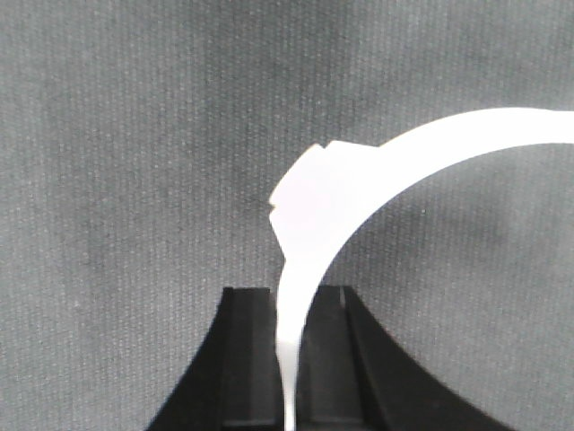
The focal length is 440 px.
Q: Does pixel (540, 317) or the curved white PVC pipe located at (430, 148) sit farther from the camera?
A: Pixel (540, 317).
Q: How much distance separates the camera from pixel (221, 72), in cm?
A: 15 centimeters.
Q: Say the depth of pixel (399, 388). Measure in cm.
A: 7 centimeters.
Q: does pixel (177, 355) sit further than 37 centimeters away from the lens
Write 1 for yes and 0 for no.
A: 0
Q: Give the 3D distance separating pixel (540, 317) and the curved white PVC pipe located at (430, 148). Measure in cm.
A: 9 centimeters.
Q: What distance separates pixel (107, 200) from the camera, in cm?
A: 16 centimeters.
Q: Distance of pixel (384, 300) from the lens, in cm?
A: 17 centimeters.
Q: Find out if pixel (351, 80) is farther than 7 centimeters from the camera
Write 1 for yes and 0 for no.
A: 1
